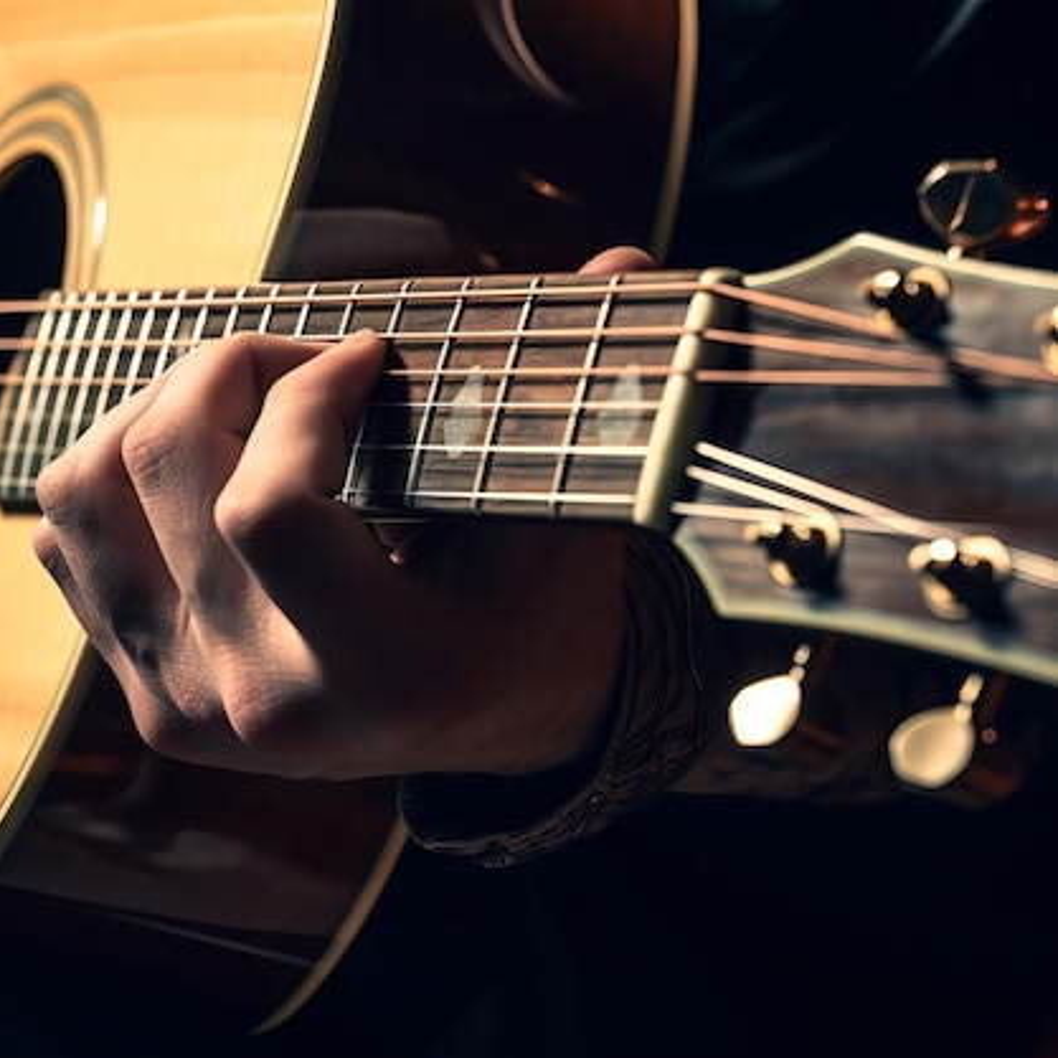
1. So how far away from us is the fret wire @ <584, 381> in this picture (mm)? Return JSON.
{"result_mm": 547}
2. What's the end-to-end length of the fret wire @ <584, 381> (mm)? Return JSON.
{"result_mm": 42}
3. Width of the fret wire @ <584, 381> please. (Unit: mm) Return JSON.
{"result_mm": 2}
